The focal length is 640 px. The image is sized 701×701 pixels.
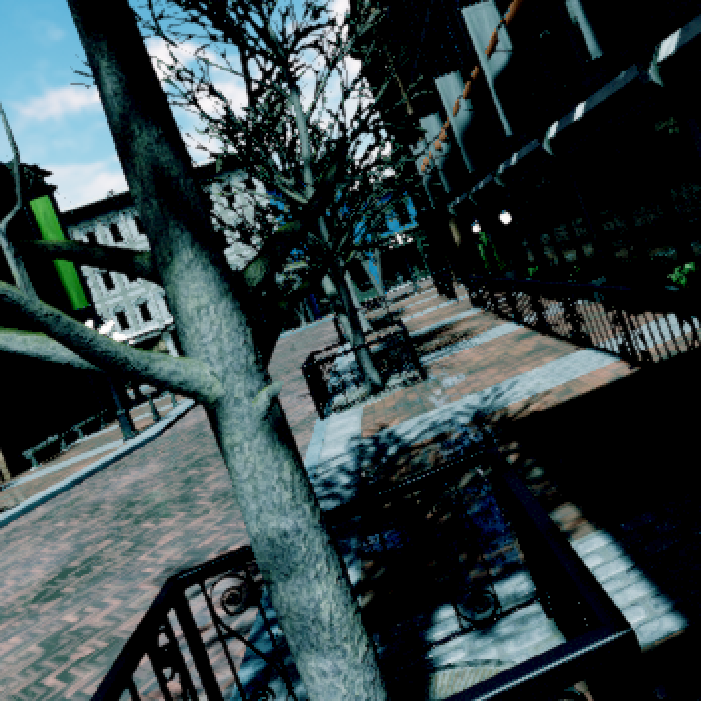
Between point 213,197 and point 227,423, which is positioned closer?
point 227,423

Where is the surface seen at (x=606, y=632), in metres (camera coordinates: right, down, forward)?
(0.78, 0.83, 1.98)

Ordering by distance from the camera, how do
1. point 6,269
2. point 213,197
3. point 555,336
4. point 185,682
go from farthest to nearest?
point 213,197 → point 6,269 → point 555,336 → point 185,682

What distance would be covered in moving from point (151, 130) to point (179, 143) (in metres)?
0.13

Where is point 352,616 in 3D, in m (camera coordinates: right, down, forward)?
(0.03, 1.09, 2.93)

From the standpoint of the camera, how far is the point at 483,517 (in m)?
5.61

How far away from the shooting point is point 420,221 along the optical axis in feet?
123

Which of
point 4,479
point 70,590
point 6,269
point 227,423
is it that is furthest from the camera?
point 6,269

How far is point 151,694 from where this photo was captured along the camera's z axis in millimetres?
5557

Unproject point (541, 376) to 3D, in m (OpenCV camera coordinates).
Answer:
(2.73, 0.33, 8.94)

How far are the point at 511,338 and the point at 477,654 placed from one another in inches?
359

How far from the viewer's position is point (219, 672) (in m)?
5.42

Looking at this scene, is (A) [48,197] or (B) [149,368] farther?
(A) [48,197]

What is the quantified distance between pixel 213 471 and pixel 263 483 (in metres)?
9.78

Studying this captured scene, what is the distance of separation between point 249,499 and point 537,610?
220 cm

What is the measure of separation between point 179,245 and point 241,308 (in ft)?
1.23

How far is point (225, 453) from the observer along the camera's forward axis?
2.86 meters

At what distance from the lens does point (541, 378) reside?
29.0ft

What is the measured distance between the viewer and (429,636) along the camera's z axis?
4.33 meters

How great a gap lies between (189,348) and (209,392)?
22 cm

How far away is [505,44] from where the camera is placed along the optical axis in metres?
12.3

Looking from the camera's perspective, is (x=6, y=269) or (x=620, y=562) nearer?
(x=620, y=562)

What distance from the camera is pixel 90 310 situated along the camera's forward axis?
105 ft
